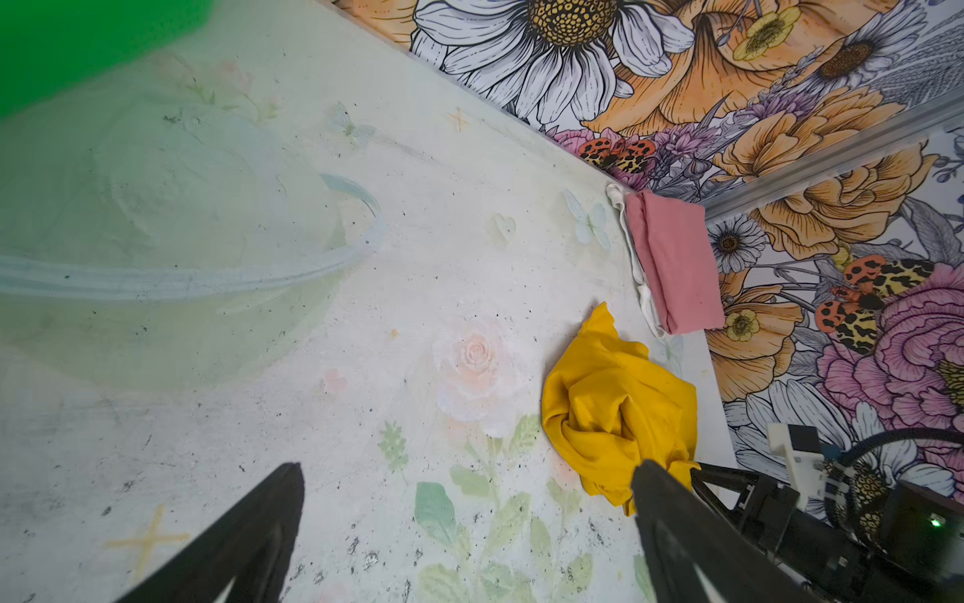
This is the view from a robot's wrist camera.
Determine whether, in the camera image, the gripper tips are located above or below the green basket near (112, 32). below
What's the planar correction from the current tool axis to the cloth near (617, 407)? right: 0.152 m, down: 0.162 m
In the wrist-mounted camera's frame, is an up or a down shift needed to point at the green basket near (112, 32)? up
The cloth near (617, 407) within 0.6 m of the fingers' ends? yes
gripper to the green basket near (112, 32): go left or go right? left
